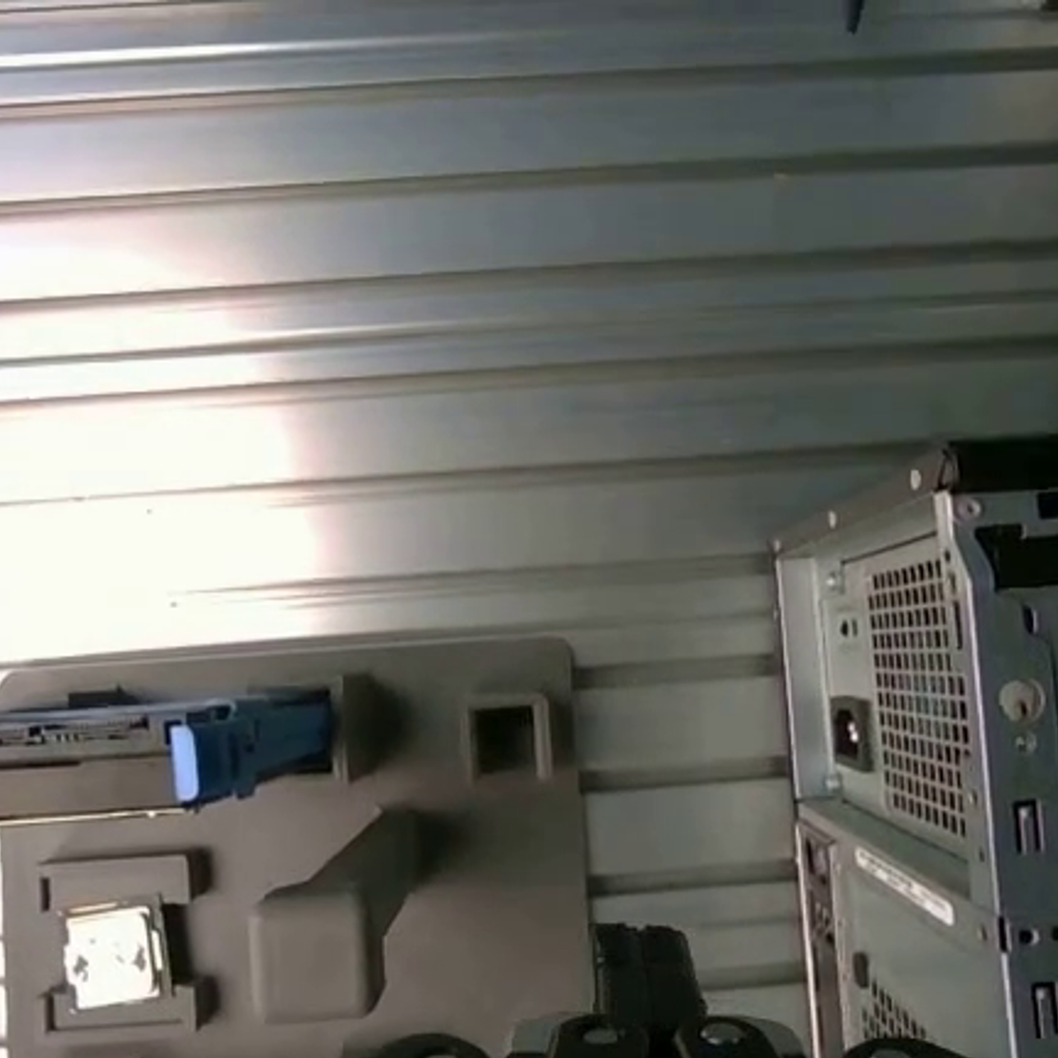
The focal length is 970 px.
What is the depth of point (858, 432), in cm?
38.4
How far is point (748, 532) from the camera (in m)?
0.381
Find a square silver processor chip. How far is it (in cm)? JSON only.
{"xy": [113, 956], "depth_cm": 34.7}
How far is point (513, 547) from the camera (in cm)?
37.8
